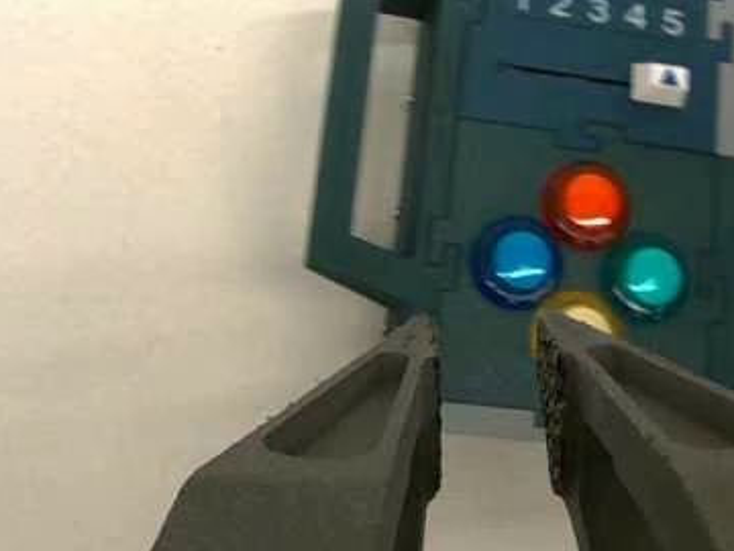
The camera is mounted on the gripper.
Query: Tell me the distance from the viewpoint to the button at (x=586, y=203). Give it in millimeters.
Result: 311 millimeters
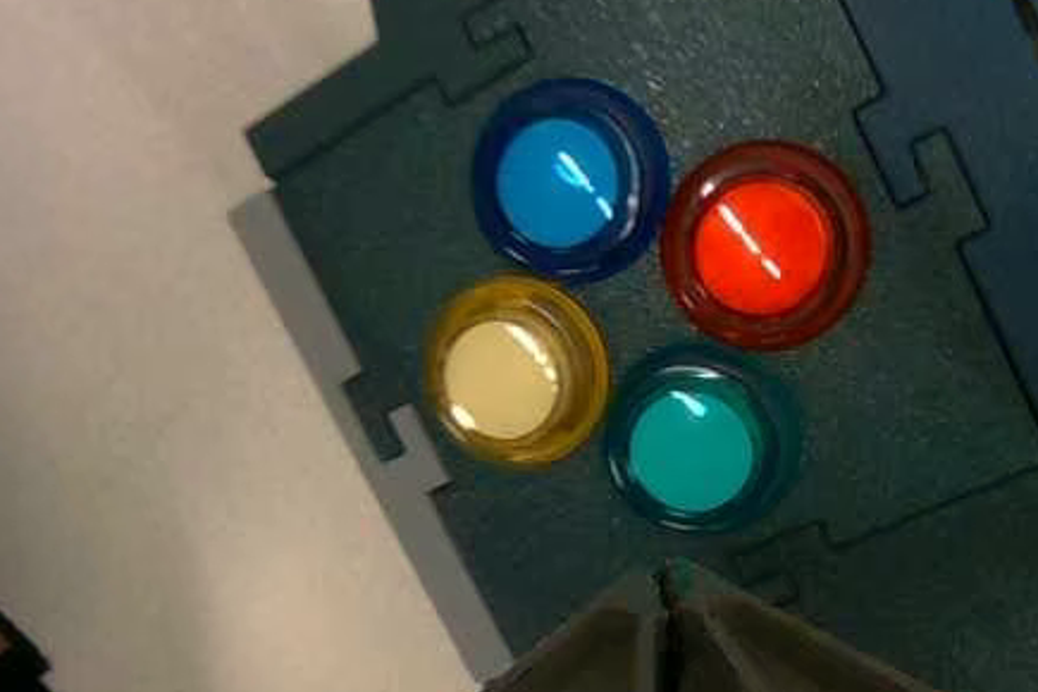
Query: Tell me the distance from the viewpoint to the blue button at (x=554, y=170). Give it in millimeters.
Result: 158 millimeters
